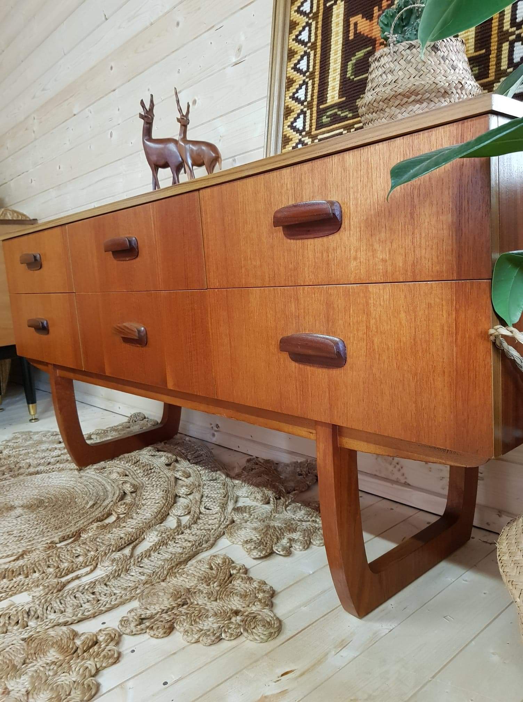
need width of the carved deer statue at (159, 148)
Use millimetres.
73 mm
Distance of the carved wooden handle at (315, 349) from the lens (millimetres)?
1043 mm
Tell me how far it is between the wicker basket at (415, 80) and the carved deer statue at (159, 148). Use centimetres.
66.7 cm
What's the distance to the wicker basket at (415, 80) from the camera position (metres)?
1.130 m
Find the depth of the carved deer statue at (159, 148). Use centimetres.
162.9 cm
